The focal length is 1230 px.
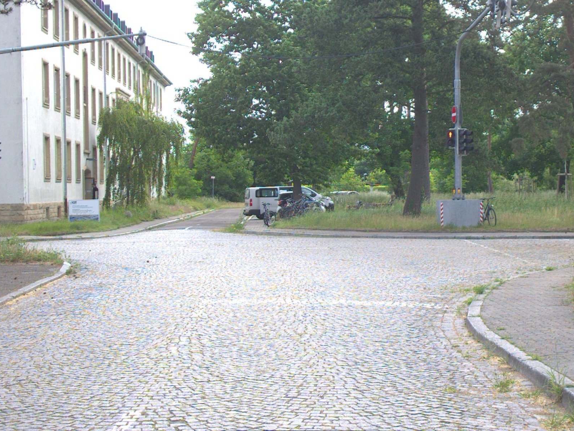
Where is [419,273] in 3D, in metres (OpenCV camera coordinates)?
(2.42, 1.04, 22.42)

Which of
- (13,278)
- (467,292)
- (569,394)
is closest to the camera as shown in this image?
(569,394)

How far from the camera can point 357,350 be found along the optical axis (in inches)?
463

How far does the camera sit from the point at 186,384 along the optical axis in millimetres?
9553

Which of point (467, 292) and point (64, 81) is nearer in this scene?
point (467, 292)

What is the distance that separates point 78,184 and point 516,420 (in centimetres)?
5594

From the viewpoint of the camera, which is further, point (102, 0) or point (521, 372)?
point (102, 0)

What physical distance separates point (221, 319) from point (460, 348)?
3380mm

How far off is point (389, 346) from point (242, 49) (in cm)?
5325

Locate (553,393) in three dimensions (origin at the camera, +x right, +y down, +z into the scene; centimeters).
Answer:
(200, 133, 923)

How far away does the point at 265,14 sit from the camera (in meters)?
60.8

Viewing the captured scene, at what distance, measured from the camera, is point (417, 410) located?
8.53 meters

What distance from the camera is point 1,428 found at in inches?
312

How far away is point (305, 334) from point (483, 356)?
84.2 inches

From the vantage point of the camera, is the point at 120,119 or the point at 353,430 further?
the point at 120,119

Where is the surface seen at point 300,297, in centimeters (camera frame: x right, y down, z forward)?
(18, 114, 1719)

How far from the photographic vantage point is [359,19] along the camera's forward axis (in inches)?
1777

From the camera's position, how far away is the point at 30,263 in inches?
965

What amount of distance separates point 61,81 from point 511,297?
45344mm

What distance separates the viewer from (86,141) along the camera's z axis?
66.1 metres

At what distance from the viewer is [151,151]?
239ft

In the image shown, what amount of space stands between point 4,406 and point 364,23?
1482 inches

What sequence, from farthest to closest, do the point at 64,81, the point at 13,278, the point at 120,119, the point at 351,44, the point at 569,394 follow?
the point at 120,119, the point at 64,81, the point at 351,44, the point at 13,278, the point at 569,394
